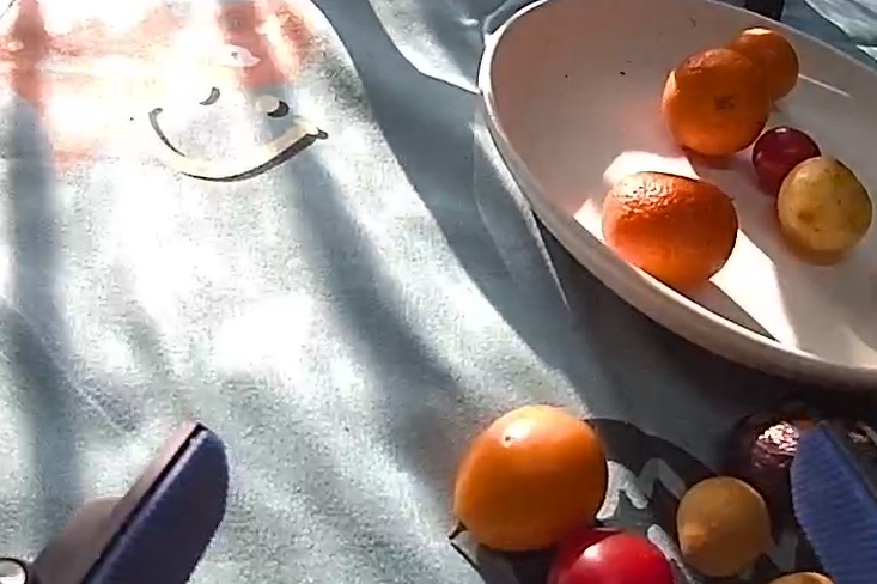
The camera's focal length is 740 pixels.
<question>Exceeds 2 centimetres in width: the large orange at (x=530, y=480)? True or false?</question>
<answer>true</answer>
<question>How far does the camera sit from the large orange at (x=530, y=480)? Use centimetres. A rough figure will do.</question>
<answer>17 centimetres</answer>
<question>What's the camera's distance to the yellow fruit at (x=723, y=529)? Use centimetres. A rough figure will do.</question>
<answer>17 centimetres</answer>
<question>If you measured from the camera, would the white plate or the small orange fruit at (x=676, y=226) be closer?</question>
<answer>the small orange fruit</answer>
